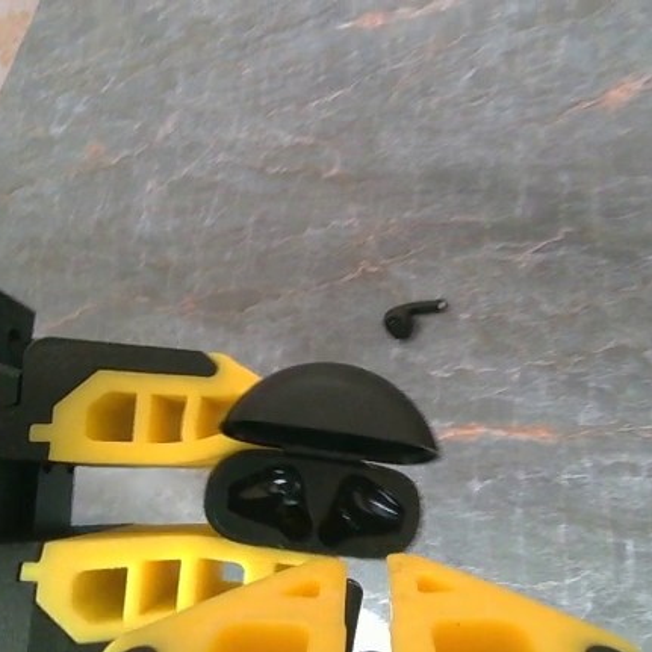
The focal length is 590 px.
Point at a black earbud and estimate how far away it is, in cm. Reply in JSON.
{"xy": [398, 318], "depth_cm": 29.8}
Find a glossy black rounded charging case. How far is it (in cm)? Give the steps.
Location: (310, 492)
Opposite edges: (305, 549), (346, 365)
Span in pixels = √((346 − 305)² + (549 − 365)²) = 189 px
Physical span ≈ 4.1 cm
Distance from the camera = focal length × physical span ÷ span in pixels = 590 × 4.1 ÷ 189 = 12.8 cm
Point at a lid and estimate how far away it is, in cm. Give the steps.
Location: (330, 409)
Opposite edges: (242, 397), (425, 422)
Span in pixels = √((425 − 242)² + (422 − 397)²) = 185 px
Physical span ≈ 3.8 cm
Distance from the camera = focal length × physical span ÷ span in pixels = 590 × 3.8 ÷ 185 = 12.1 cm
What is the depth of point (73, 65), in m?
0.498
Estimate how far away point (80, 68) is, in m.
0.492
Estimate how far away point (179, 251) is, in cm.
39.2
